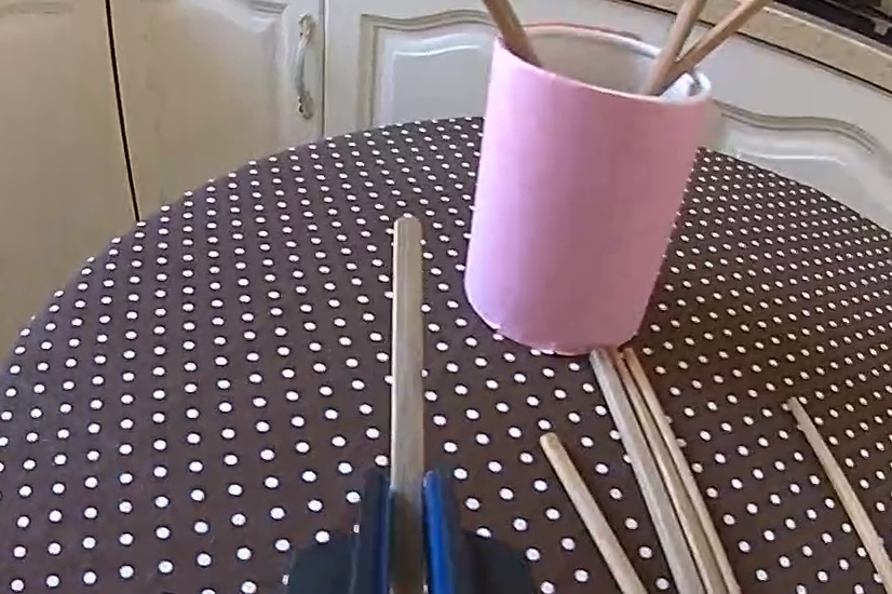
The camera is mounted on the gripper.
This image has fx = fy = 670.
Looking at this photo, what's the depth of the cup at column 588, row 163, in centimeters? The depth is 20.8 cm.
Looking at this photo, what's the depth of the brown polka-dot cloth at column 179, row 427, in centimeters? The depth is 21.9 cm.
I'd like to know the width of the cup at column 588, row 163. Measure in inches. Best guess: 3.0 in.
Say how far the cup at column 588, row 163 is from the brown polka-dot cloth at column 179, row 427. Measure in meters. Roughly 0.164 m.
